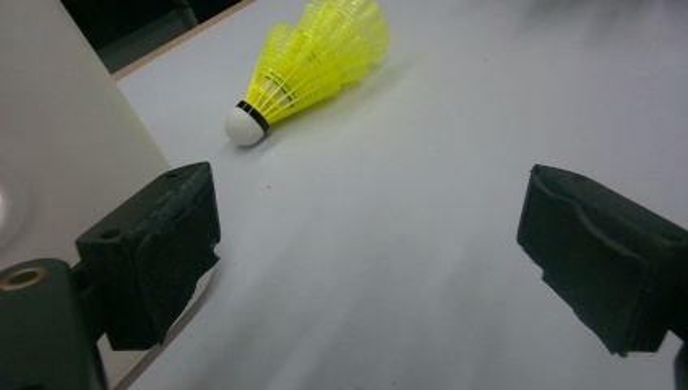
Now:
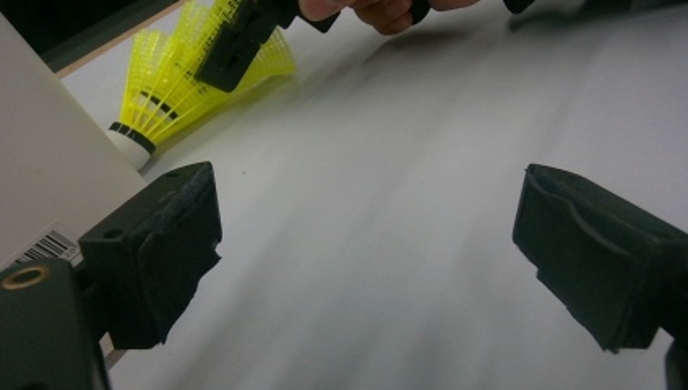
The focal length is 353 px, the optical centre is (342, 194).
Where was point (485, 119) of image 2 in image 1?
[490, 138]
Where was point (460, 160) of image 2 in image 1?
[467, 175]
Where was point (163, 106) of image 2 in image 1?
moved
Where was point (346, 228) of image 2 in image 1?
[363, 236]
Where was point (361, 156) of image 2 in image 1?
[374, 171]
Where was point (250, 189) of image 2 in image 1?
[270, 200]
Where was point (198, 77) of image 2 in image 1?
moved
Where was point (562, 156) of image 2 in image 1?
hidden
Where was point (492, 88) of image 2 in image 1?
[495, 110]
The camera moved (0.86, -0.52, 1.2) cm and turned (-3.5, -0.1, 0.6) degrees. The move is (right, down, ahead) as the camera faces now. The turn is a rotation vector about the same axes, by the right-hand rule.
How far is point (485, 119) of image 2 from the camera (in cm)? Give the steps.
In image 1: (490, 138)
Lens distortion: small
Corrected for the turn = (490, 138) rotated by (3.5, 0.1, -0.6) degrees = (492, 114)
Parallax in x = 492 - 485 = 7 px, too small to triangulate
Depth by eye ≈ 18.7 cm
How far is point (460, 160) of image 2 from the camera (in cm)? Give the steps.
In image 1: (467, 175)
Lens distortion: small
Corrected for the turn = (467, 175) rotated by (3.5, 0.1, -0.6) degrees = (468, 152)
Parallax in x = 468 - 460 = 8 px, too small to triangulate
Depth by eye ≈ 17.1 cm
